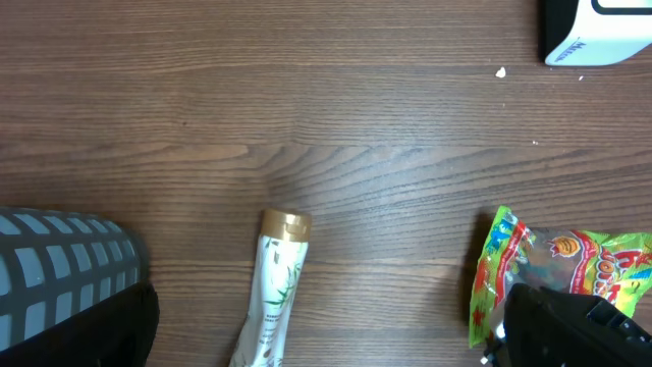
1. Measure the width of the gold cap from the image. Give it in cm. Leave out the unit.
2.7
